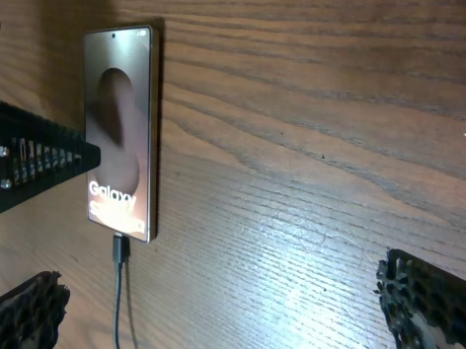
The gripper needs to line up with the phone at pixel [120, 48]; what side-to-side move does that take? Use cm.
6.6 cm to the left

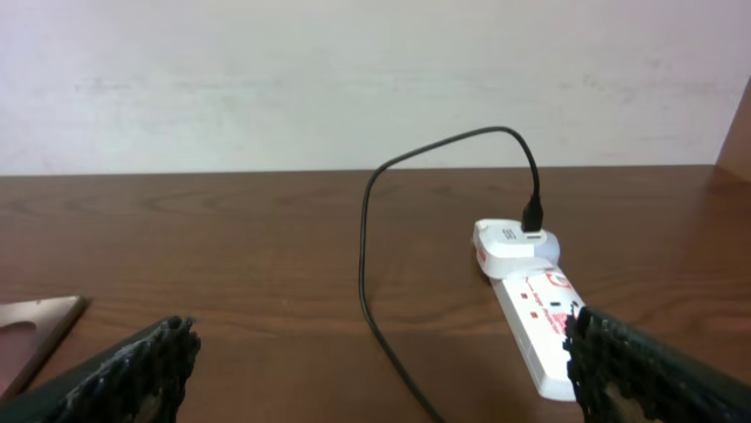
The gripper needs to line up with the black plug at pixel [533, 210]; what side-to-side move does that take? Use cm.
14.4 cm to the right

